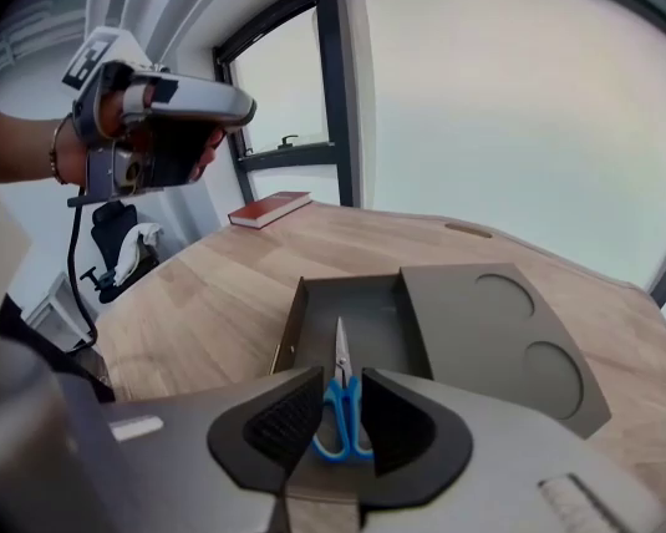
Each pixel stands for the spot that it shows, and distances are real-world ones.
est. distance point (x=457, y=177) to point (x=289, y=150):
835 mm.
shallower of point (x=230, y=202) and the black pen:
No black pen in view.
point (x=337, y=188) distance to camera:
925 mm.
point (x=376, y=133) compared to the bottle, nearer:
Not in the image.
